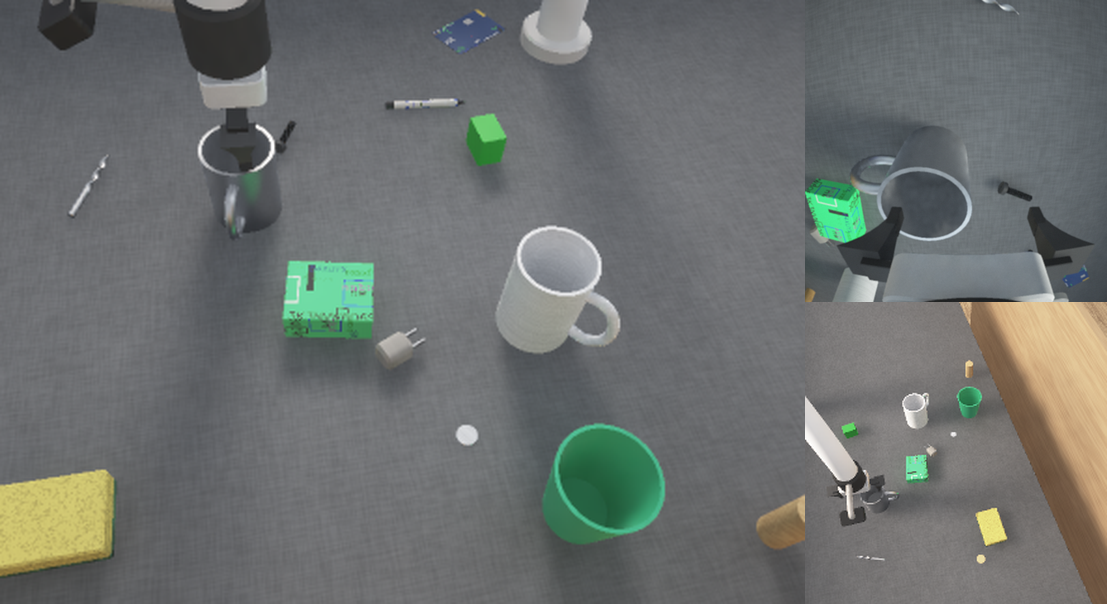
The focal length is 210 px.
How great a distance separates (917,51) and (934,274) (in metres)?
0.176

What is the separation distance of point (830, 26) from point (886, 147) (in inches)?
5.67

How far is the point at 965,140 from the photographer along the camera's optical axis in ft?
0.708

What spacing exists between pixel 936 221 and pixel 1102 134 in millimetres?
212

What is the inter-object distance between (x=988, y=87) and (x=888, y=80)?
9.6 centimetres

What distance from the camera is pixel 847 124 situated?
208 mm

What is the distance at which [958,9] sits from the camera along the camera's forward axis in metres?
0.161

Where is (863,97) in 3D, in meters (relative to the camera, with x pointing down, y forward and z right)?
(-0.054, 0.196, -0.094)

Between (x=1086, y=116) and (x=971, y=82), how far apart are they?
13.3cm

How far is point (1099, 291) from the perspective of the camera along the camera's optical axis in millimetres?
404

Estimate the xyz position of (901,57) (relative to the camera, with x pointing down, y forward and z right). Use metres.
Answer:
(-0.087, 0.180, -0.052)

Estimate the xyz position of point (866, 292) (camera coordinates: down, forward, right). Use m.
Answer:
(0.247, 0.292, -0.161)

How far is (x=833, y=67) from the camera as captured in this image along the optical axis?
181 millimetres

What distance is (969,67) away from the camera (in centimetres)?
18.5

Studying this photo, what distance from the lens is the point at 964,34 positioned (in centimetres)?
17.1

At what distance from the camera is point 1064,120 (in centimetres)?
20.5

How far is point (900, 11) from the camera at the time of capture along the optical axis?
16.1 centimetres
